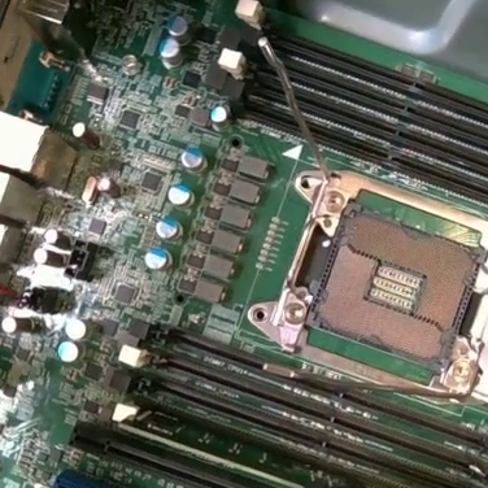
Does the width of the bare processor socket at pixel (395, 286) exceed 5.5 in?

No

